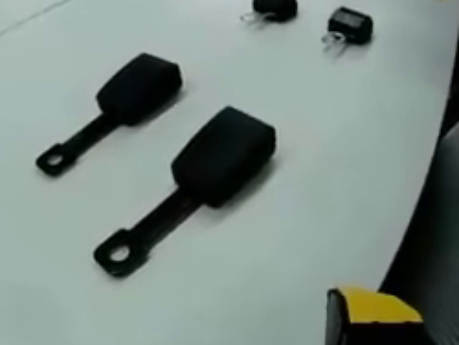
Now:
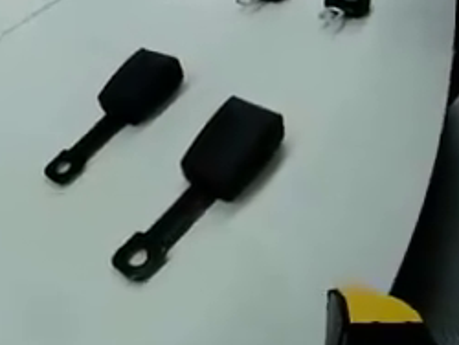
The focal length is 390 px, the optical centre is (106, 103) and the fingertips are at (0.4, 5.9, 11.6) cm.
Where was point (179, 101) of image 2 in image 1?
[175, 107]
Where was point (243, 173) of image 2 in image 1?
[232, 181]
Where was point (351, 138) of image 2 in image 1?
[342, 157]
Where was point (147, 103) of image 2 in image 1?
[144, 106]
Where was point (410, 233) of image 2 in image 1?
[393, 253]
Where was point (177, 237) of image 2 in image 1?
[161, 237]
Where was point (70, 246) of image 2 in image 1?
[56, 238]
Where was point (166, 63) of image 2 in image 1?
[166, 69]
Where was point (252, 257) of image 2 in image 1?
[237, 262]
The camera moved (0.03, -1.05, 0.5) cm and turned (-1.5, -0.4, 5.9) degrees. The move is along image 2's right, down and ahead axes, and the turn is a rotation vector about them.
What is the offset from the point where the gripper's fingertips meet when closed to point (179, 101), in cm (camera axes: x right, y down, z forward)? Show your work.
Match in image 1: (175, 107)
Lens distortion: too large to triangulate
Estimated depth ≈ 35.4 cm
Right of the camera = (x - centre x) × depth / focal length = (179 - 106) × 35.4 / 390 = 6.6 cm
Down from the camera = (y - centre y) × depth / focal length = (101 - 103) × 35.4 / 390 = -0.2 cm
Offset = (right, down, depth) - fingertips = (6.6, -0.2, 35.4) - (0.4, 5.9, 11.6) = (6.2, -6.1, 23.8) cm
Would the fingertips close on that exact spot? no
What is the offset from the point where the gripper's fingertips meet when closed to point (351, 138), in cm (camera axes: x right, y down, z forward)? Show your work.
Match in image 1: (342, 157)
Lens distortion: noticeable, but triangulation still works here
Corrected for the turn = (342, 157) rotated by (1.5, 0.4, -5.9) degrees = (349, 122)
Disparity in y = 122 - 138 = -16 px
Pixels from centre = 122 - 103 = 19 px
Depth = (focal length × move down - pixels from centre × move ahead) / disparity = (390 × (-1.05) - 19 × 0.5) / (-16) = (-409.5 - 9.5) / (-16) = -419 / (-16) = 26.2 cm
Right of the camera ≈ 19.2 cm
Down from the camera ≈ 2.7 cm
Offset = (right, down, depth) - fingertips = (19.2, 2.7, 26.2) - (0.4, 5.9, 11.6) = (18.8, -3.2, 14.6) cm
Would the fingertips close on that exact spot? no
